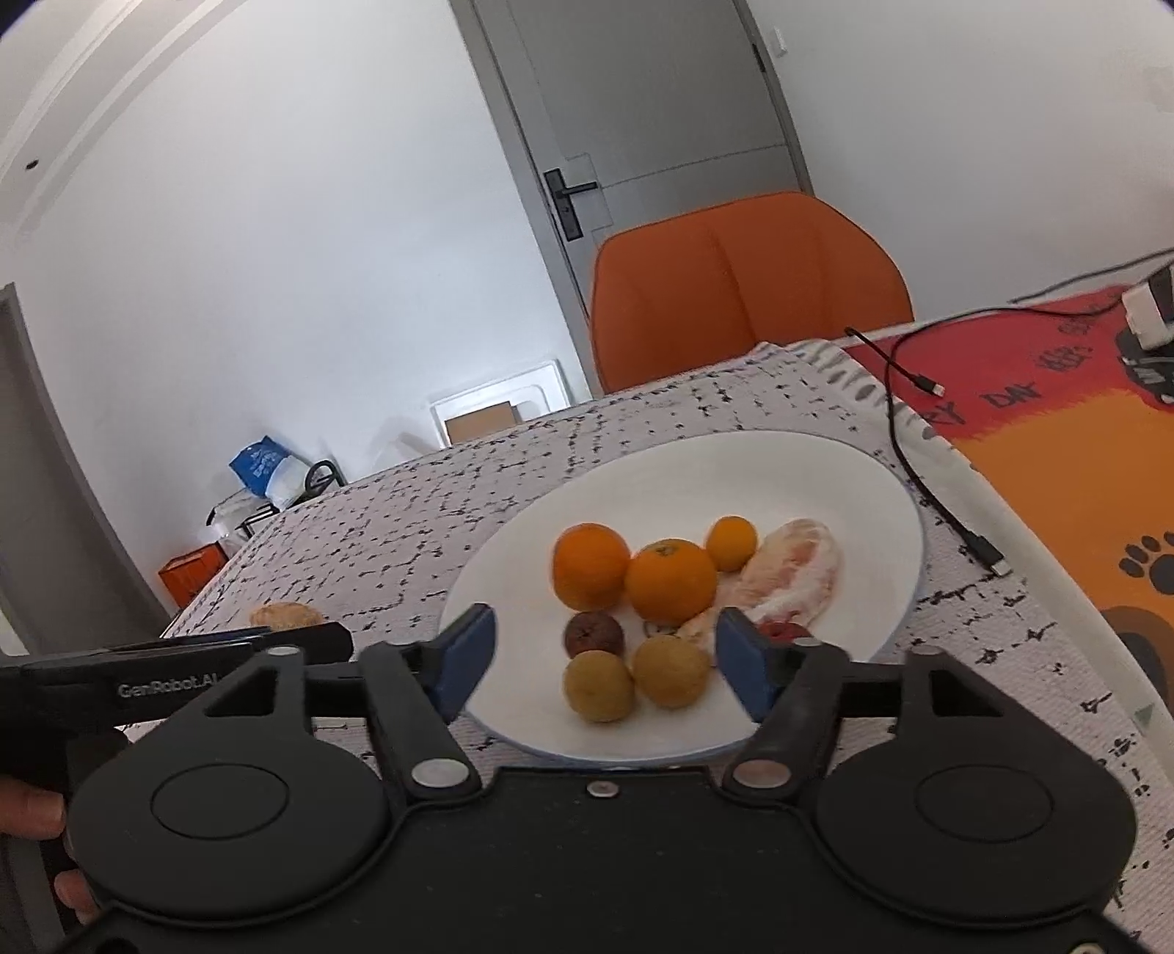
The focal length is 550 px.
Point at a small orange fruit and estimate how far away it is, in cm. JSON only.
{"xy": [670, 584], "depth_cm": 21.4}
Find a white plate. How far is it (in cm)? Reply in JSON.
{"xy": [772, 478], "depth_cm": 26.9}
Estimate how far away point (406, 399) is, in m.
1.818
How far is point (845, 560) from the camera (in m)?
0.211
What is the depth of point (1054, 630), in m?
0.146
